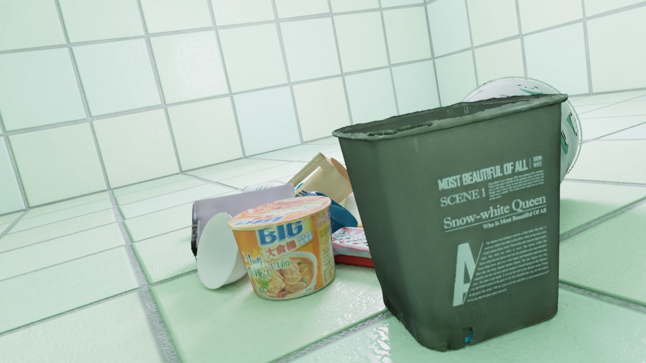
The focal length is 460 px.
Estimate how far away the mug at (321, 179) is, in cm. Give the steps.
Edges: (305, 164), (344, 203)
Actual size ≈ 11.3 cm
Size in pixels = sqrt((344 - 305)^2 + (203 - 164)^2) = 55 px
Distance = focal length * actual size / size in pixels = 460 * 11.3 / 55 = 94.5 cm
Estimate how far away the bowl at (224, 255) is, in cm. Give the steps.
Edges: (212, 216), (230, 283)
Actual size ≈ 11.1 cm
Size in pixels = sqrt((230 - 212)^2 + (283 - 216)^2) = 69 px
Distance = focal length * actual size / size in pixels = 460 * 11.1 / 69 = 74.0 cm
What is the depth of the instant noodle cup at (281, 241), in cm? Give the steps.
Edges: (228, 226), (330, 226)
Actual size ≈ 14.6 cm
Size in pixels = 330 - 228 = 102 px
Distance = focal length * actual size / size in pixels = 460 * 14.6 / 102 = 65.8 cm
